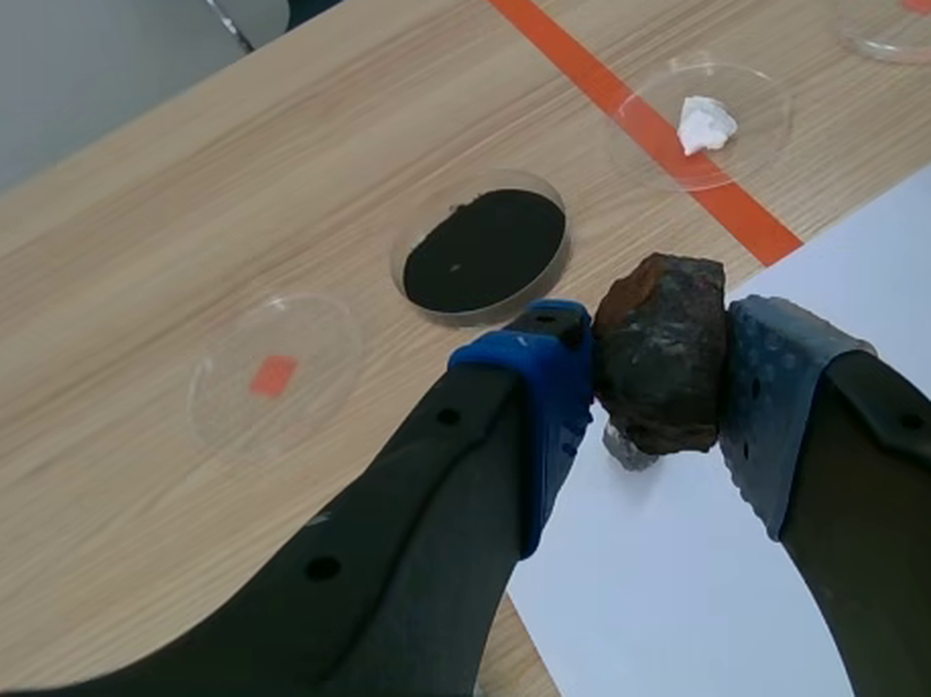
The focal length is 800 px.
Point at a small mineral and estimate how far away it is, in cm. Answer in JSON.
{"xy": [661, 322], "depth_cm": 12.5}
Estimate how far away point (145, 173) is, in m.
0.493
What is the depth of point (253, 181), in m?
0.461
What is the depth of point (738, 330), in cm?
12.4
